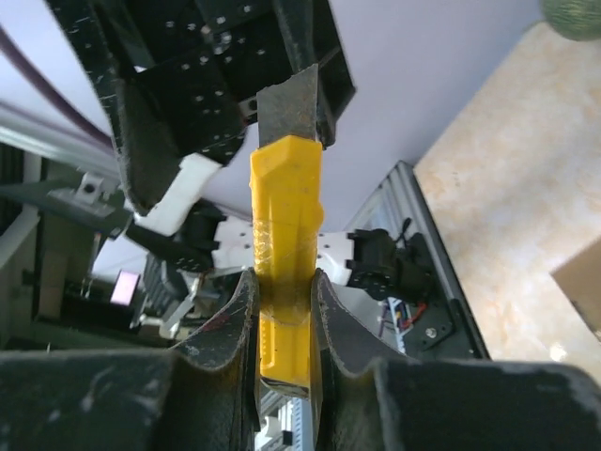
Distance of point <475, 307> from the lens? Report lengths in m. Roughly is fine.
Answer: 0.49m
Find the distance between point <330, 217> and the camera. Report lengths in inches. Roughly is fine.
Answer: 36in
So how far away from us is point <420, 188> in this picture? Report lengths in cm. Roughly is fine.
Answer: 72cm
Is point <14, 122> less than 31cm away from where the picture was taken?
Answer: nope
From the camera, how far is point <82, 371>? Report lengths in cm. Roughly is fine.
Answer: 3cm
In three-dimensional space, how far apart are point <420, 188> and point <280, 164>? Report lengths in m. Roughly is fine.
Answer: 0.66m
